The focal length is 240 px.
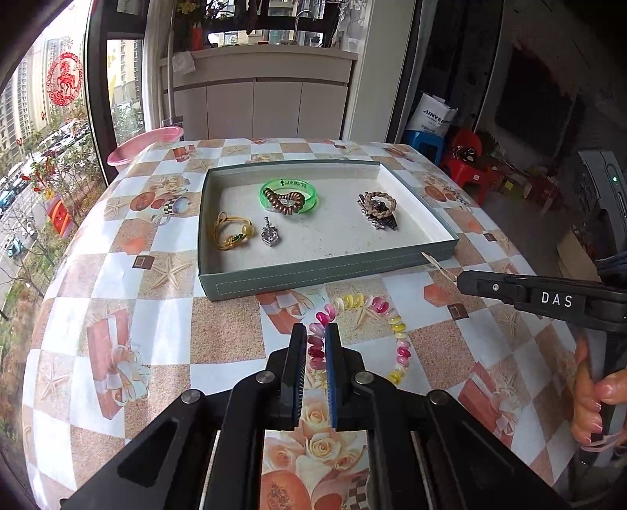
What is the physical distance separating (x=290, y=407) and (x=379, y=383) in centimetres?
3.2

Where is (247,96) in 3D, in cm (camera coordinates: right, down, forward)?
(-41.3, -102.8, 113.7)

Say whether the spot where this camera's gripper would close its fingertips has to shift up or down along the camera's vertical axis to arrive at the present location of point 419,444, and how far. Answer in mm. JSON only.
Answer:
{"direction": "down", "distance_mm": 24}

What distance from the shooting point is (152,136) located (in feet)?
2.897

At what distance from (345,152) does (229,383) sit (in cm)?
49.7

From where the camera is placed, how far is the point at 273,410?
69 mm

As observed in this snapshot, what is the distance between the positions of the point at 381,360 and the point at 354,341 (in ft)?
0.096

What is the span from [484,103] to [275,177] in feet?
7.915

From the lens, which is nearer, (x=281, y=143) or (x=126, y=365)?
(x=126, y=365)

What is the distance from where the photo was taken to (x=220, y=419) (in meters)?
0.066

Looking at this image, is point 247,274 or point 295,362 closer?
point 295,362

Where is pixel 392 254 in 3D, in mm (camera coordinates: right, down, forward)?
(76, -14, 234)

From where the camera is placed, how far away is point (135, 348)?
0.521 ft

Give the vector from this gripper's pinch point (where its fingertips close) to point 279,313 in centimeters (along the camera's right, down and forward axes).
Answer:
(-3.2, 0.5, 7.9)

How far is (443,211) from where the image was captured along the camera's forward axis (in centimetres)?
37.3

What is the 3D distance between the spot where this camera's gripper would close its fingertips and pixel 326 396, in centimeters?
7.1

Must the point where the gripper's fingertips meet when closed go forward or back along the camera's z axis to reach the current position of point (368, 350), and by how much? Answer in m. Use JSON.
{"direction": "forward", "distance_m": 0.064}

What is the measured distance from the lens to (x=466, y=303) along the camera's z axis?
0.789ft

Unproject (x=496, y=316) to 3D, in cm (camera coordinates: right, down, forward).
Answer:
(22.1, 5.9, 23.2)

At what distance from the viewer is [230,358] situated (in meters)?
0.175

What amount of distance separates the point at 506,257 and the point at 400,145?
0.452 meters

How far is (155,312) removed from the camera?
0.187 metres

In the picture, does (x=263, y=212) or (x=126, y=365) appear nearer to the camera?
(x=126, y=365)

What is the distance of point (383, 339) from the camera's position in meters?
0.202

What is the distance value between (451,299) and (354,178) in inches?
10.23

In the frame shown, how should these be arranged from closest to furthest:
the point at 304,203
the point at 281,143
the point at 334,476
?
the point at 334,476, the point at 304,203, the point at 281,143

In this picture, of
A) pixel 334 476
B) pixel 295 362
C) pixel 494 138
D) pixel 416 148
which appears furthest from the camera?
pixel 494 138
